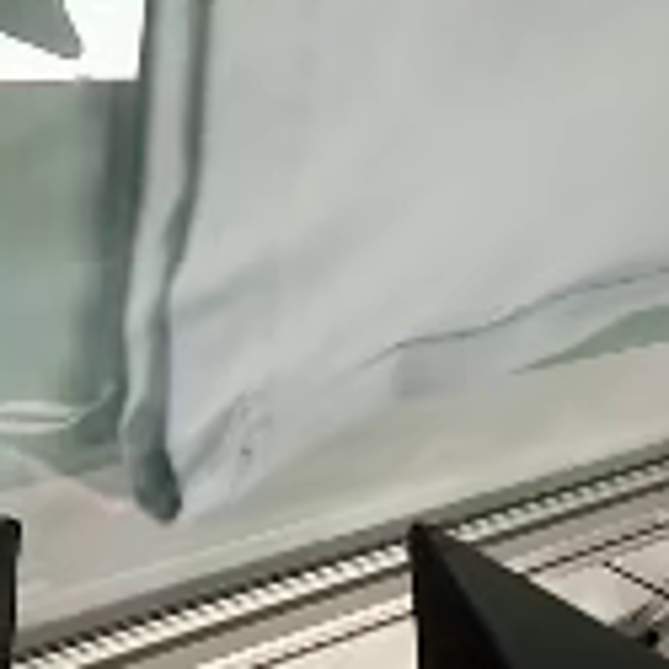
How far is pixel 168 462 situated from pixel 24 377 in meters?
0.05

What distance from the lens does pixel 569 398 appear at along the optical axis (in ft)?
1.04

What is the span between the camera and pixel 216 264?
0.21 meters

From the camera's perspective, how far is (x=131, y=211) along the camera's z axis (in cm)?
19.0

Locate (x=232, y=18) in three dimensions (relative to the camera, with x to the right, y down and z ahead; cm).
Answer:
(-1.4, -4.3, 17.4)

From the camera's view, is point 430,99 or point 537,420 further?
point 537,420

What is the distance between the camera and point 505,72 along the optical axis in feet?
0.70

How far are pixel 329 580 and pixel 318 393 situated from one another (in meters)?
0.08

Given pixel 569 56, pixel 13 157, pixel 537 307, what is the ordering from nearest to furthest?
pixel 13 157
pixel 569 56
pixel 537 307

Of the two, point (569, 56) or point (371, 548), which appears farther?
point (371, 548)

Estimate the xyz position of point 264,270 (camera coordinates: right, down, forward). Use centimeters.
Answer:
(-1.2, -1.1, 21.7)

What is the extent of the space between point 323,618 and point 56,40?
20.0cm

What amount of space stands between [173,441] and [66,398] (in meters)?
0.03

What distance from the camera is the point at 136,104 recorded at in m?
0.18

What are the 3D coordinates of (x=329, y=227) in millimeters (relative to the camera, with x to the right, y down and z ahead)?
(-1, -18, 218)

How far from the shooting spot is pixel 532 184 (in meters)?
0.24

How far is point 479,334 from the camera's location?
0.27 m

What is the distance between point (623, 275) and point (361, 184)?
9.3 centimetres

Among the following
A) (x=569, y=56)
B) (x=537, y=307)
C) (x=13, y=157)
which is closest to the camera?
(x=13, y=157)

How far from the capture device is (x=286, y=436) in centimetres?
26.0

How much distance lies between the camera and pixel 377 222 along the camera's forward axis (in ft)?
0.74

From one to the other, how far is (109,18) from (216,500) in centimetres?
12.5

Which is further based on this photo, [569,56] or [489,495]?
[489,495]
